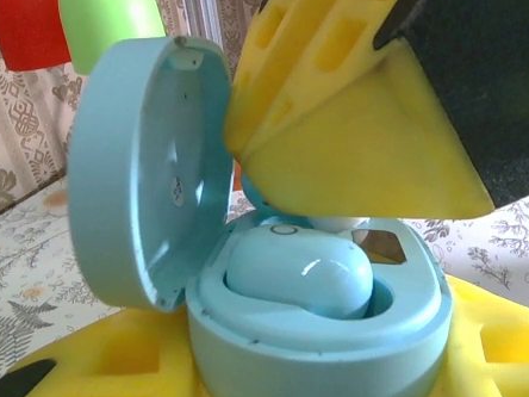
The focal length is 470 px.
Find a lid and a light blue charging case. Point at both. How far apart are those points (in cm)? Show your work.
Lid: at (149, 184), depth ≈ 7.4 cm
Light blue charging case: at (149, 160), depth ≈ 7.4 cm
Difference across the image ≈ 0.4 cm
Depth difference = 7.4 - 7.4 = 0.0 cm
Straight-line distance = sqrt(difference across the image^2 + depth difference^2) = sqrt(0.4^2 + 0.0^2) = 0.4 cm
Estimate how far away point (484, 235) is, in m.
0.436
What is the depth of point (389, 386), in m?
0.063
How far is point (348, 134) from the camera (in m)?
0.069
